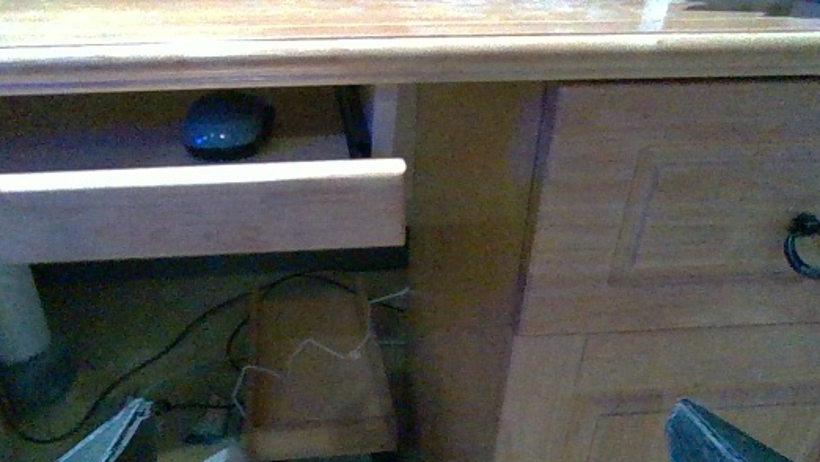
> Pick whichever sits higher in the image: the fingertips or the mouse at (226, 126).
the mouse at (226, 126)
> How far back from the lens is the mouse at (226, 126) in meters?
0.372
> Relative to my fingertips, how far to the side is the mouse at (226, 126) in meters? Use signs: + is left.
0.086
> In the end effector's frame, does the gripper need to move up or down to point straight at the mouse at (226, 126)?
down
